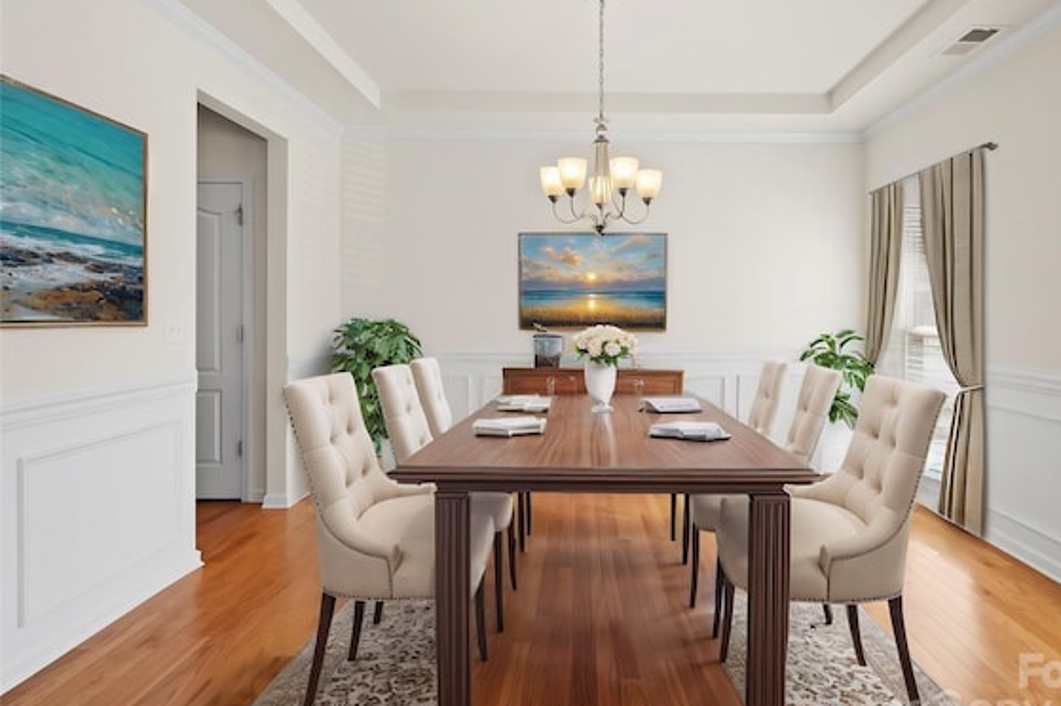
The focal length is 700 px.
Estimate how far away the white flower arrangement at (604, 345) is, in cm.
317.2
